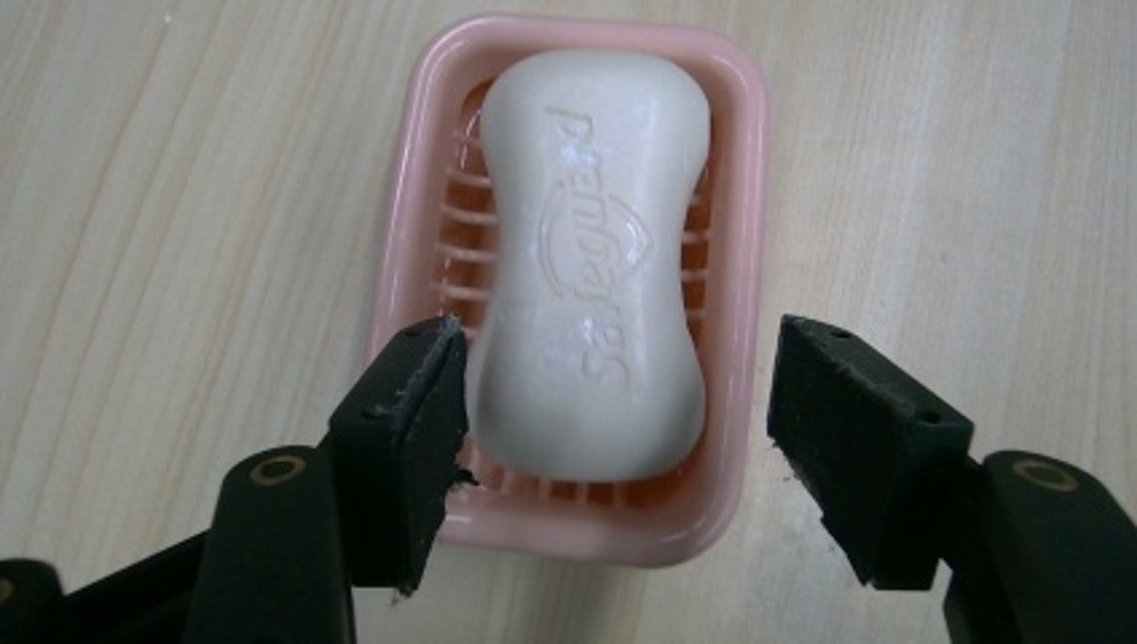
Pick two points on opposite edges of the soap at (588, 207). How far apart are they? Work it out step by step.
Actual span ≈ 8.9 cm
Endpoints: (584, 481), (591, 52)
Apparent span = sqrt((591 - 584)^2 + (481 - 52)^2) = 429 px
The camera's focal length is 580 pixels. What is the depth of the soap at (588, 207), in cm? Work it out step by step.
Depth = focal length * actual span / apparent span = 580 * 8.9 / 429 = 12.0 cm
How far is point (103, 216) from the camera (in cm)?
17.5
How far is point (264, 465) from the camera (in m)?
0.067
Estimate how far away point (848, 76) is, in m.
0.166
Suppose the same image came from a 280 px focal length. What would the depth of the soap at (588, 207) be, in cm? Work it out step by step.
Depth = focal length * actual span / apparent span = 280 * 8.9 / 429 = 5.8 cm
